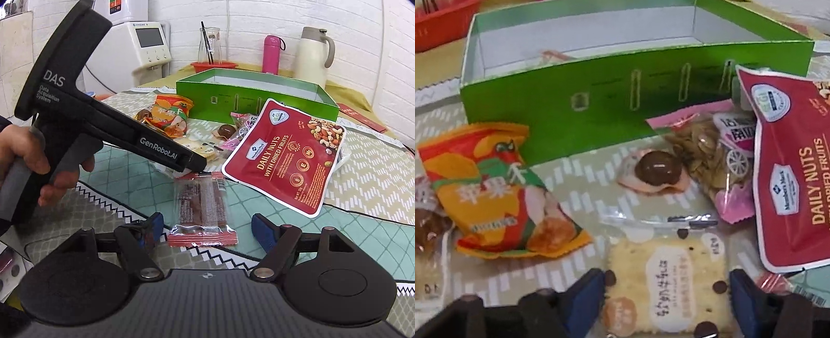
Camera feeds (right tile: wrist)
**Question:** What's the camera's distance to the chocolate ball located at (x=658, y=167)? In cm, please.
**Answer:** The chocolate ball located at (x=658, y=167) sits about 21.3 centimetres away.

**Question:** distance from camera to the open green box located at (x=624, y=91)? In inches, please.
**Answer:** Approximately 8.9 inches.

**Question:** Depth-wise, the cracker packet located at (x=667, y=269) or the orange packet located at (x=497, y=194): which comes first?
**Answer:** Going with the cracker packet.

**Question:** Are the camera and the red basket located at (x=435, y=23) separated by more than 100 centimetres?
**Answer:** nope

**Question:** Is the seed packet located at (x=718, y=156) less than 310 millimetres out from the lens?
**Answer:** yep

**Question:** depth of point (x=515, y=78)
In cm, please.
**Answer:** About 19.5 centimetres from the camera.

